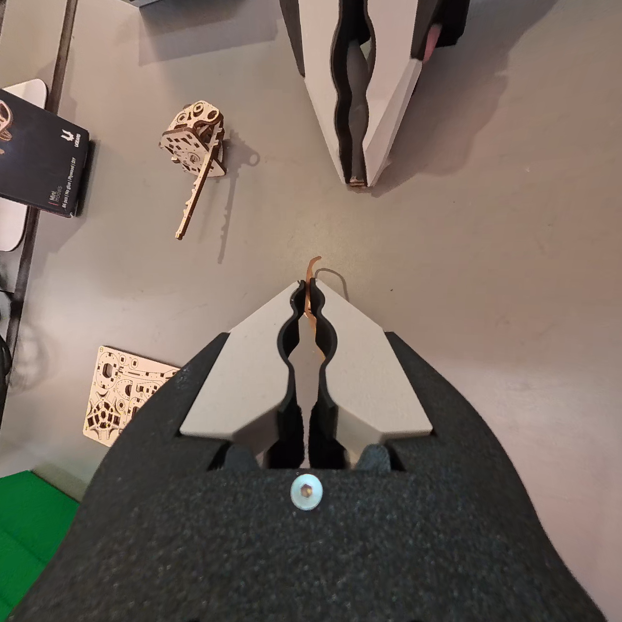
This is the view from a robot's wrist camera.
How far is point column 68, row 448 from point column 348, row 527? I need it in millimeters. 364
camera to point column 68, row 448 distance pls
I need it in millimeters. 274
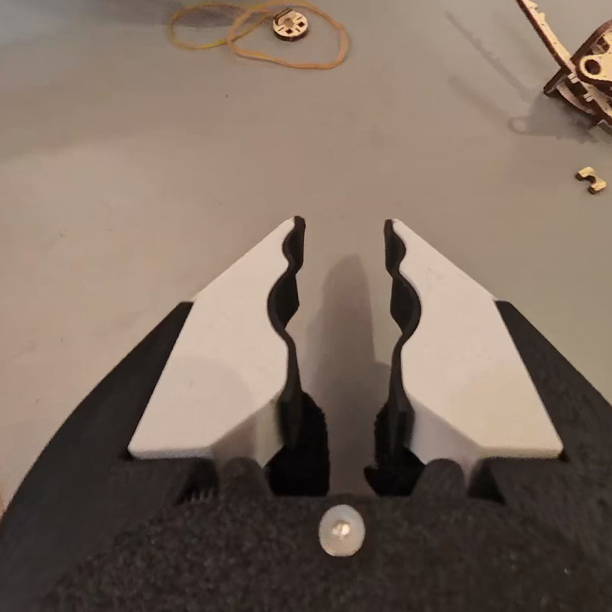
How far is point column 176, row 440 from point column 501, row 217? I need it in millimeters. 171
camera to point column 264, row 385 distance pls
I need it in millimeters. 77
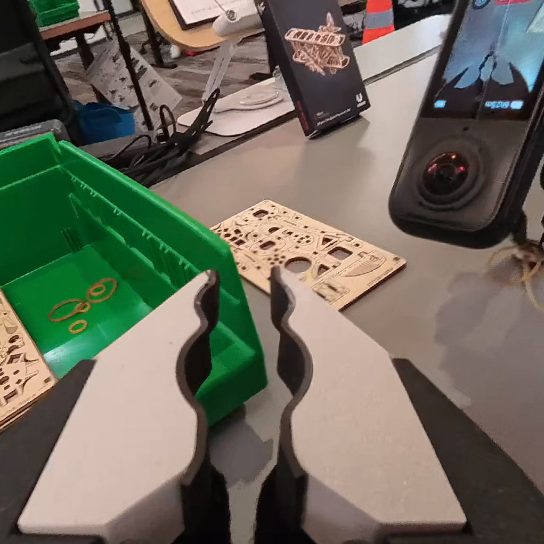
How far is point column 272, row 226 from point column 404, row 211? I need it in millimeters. 222
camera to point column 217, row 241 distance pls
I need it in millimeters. 186
